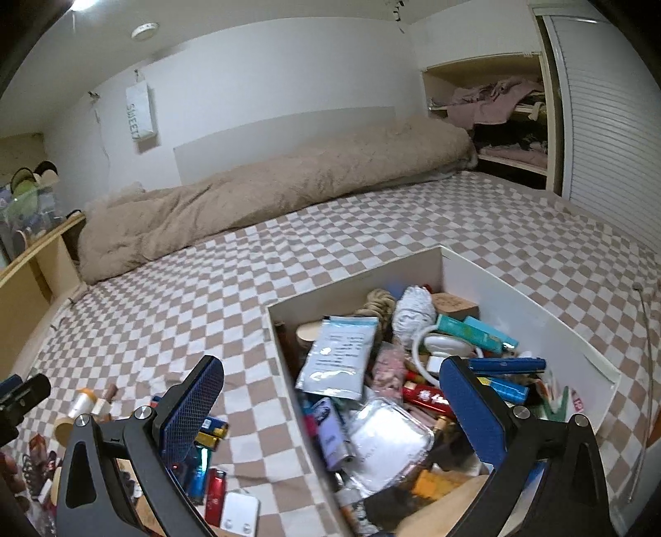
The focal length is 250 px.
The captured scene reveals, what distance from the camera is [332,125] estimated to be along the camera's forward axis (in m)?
1.085

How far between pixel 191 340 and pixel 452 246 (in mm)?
592

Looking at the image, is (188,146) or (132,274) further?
(188,146)

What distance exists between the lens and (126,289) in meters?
0.666

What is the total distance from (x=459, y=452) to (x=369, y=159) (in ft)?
3.178

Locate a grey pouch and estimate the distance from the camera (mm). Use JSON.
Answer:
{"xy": [339, 355], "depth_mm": 258}

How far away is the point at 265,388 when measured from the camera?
0.317 metres

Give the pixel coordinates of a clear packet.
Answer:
[388, 442]

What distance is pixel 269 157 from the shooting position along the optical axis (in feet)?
3.516

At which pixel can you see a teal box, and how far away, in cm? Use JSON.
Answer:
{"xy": [474, 329], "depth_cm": 24.6}

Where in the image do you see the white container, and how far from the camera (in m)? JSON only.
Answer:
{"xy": [446, 264], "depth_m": 0.346}

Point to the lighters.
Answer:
(215, 497)

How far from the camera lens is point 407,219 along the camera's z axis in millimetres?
705

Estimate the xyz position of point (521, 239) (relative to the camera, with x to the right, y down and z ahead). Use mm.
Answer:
(477, -113, 510)

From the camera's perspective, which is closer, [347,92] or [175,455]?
[175,455]

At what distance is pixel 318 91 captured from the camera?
980 mm

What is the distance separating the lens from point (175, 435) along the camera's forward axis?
6.1 cm

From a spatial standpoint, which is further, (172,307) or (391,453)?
(172,307)

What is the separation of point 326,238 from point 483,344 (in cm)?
52.4

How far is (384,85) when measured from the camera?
3.407 feet

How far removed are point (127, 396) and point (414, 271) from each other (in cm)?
53.6

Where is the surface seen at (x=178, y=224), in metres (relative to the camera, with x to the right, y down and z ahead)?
(-0.592, -0.231, 0.831)
